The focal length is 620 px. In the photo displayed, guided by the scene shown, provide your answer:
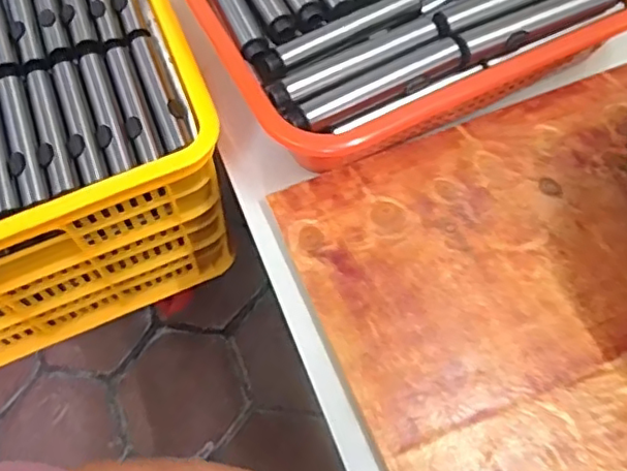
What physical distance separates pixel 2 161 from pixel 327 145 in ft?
0.937

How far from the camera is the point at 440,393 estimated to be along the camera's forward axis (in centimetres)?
48.3

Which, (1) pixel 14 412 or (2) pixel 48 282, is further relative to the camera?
(1) pixel 14 412

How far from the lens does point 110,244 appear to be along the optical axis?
62.2 cm

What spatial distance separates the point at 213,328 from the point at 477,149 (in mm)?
748

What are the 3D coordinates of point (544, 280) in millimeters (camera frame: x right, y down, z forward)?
(175, 30, 526)

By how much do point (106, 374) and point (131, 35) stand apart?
2.421 ft

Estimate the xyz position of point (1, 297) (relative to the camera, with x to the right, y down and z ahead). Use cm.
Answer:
(-32.1, 6.3, 61.7)

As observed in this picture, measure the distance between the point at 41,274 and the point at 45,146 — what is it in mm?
148

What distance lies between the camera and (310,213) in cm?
53.8

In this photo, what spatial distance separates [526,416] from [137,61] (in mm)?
441

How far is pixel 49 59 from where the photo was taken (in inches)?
21.96

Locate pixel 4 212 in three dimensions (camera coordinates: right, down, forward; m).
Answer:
(-0.266, -0.020, 0.506)

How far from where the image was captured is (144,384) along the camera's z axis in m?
1.140

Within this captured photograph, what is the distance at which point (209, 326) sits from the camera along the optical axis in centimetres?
118.9

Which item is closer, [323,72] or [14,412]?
[323,72]

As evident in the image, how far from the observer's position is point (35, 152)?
52.1 centimetres

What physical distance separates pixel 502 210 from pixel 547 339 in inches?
4.15

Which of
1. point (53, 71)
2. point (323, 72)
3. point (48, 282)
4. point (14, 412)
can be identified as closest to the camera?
point (323, 72)

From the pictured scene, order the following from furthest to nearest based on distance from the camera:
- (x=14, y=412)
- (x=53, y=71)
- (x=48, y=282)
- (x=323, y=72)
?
1. (x=14, y=412)
2. (x=48, y=282)
3. (x=53, y=71)
4. (x=323, y=72)

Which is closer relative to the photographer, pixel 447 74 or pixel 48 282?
pixel 447 74

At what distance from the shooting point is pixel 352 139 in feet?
1.637

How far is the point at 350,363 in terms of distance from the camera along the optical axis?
49.5 centimetres
